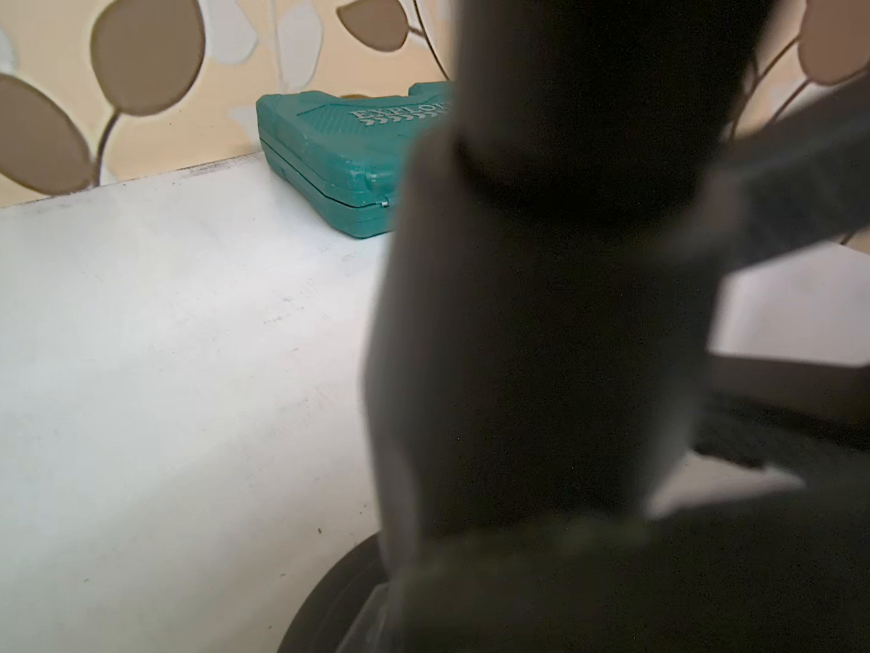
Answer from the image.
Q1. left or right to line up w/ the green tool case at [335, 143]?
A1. Left.

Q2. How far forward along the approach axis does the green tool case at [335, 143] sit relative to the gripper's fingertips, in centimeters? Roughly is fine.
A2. 30 cm.

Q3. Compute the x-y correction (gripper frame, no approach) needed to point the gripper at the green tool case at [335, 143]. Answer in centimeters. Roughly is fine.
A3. Left 10 cm, up 9 cm.

